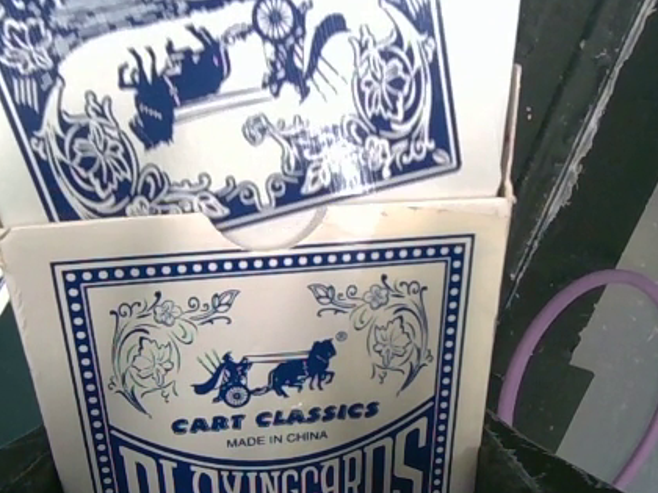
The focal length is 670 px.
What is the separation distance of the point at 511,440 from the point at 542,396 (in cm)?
28.5

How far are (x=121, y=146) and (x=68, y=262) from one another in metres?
0.02

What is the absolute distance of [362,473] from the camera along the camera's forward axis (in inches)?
3.60

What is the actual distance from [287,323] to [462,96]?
3.6 cm

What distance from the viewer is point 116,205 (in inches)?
3.18

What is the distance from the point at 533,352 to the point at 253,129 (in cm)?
31.1

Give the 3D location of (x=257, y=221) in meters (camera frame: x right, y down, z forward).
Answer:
(-0.009, -0.003, 0.084)

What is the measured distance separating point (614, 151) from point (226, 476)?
30.2 cm

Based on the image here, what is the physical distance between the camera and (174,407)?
3.59 inches

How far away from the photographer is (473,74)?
0.265 ft

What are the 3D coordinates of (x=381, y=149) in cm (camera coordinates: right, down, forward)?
(0.6, -1.2, 8.3)

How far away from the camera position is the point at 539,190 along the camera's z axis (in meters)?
0.34

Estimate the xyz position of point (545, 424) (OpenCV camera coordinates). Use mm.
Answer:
(121, 100, 372)

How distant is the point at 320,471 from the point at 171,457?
2.2cm

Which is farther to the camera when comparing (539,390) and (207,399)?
(539,390)

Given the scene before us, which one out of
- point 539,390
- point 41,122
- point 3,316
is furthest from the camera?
point 539,390

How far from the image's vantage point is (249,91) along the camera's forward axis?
7.8 cm

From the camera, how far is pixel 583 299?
35.5cm

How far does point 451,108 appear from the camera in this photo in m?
0.08

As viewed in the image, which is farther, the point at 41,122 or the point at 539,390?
the point at 539,390

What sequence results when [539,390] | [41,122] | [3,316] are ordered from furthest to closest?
[539,390] > [3,316] > [41,122]

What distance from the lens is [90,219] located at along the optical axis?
3.19 inches
